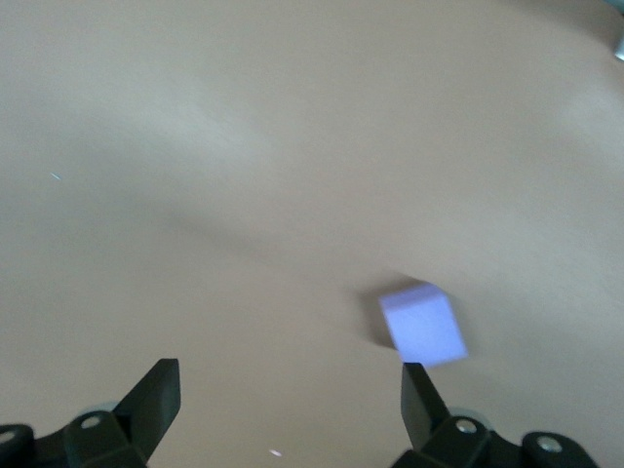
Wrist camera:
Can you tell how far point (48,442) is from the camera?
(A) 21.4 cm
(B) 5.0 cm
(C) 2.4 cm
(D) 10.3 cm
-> (D) 10.3 cm
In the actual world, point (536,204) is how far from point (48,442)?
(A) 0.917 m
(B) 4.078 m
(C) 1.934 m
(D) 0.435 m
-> (D) 0.435 m
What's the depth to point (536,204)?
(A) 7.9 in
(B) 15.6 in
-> (B) 15.6 in
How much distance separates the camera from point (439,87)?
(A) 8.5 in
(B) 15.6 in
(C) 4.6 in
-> (B) 15.6 in
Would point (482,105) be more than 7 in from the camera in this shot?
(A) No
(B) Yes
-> (B) Yes
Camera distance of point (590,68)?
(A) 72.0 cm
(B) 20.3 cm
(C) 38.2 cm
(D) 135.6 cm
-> (C) 38.2 cm
